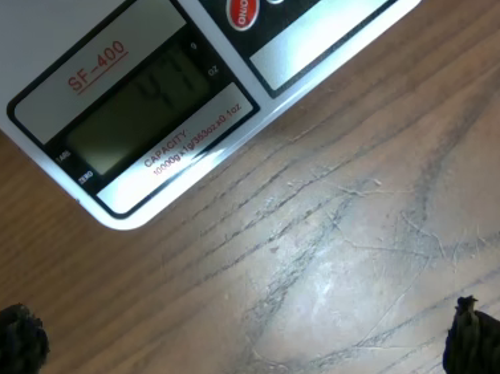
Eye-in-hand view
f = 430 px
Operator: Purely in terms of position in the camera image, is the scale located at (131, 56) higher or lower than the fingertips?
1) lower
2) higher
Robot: 2
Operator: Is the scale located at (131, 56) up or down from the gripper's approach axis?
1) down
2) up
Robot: 2
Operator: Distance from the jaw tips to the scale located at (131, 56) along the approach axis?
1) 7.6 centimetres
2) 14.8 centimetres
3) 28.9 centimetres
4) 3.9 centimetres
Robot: 1
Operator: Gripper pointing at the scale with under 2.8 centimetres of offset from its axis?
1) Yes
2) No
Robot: 2
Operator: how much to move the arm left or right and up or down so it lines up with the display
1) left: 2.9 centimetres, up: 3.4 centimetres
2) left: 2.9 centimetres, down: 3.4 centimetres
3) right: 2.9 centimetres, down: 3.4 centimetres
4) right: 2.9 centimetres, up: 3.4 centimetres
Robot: 1
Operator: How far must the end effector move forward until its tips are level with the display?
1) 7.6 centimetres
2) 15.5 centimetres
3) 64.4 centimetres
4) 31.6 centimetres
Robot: 1
